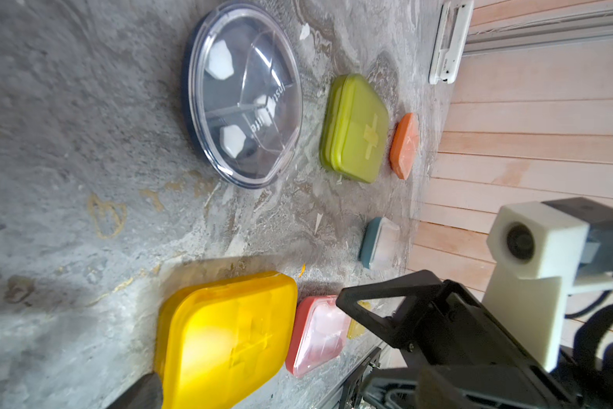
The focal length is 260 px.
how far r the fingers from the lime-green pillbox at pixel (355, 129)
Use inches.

Something like 7 in.

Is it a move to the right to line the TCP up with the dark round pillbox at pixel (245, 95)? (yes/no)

no

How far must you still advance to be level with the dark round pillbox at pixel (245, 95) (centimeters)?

Still 8 cm.

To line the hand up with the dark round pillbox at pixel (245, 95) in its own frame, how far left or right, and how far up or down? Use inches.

The gripper should go 1 in to the left and 3 in up.

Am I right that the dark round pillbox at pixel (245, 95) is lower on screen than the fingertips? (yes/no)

No.

